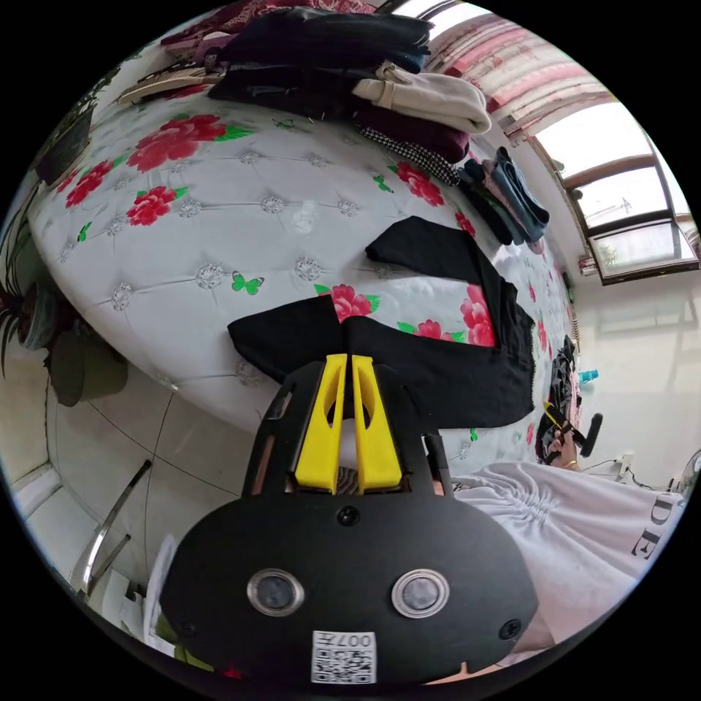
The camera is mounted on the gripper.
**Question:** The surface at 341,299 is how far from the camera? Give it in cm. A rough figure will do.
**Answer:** 30 cm

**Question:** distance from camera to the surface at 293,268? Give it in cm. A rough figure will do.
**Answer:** 27 cm

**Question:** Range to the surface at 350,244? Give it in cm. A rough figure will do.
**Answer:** 31 cm

